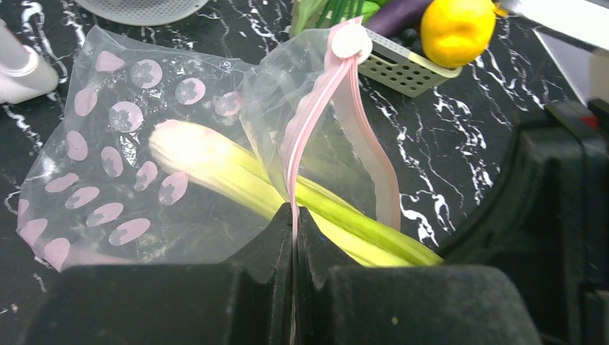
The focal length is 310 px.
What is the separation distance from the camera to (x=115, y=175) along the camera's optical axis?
31.3cm

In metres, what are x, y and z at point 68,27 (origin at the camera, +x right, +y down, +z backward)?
(-0.262, -0.168, -0.348)

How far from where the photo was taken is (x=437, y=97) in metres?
0.442

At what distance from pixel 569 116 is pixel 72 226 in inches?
14.51

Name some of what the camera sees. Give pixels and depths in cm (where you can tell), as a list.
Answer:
- zip-top bag [108, 144]: 31.5 cm
- pink zipper [316, 108]
- pale-green celery-like stalk [215, 161]

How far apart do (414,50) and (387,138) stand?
4.35 inches

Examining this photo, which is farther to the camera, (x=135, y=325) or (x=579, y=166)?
(x=579, y=166)

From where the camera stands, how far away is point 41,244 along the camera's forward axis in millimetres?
290

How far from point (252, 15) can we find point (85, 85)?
0.710ft

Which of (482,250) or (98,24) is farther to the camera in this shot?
(98,24)

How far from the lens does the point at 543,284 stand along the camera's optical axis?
11.0 cm

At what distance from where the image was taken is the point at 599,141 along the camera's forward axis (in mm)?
88

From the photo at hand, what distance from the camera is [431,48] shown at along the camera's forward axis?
1.087ft

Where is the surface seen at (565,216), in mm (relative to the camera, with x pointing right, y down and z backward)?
(82, 13, -94)

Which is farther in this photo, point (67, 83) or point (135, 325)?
point (67, 83)

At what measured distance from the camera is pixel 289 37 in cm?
41.2

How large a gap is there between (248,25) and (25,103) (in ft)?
0.866

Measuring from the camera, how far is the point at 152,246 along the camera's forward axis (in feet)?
0.970
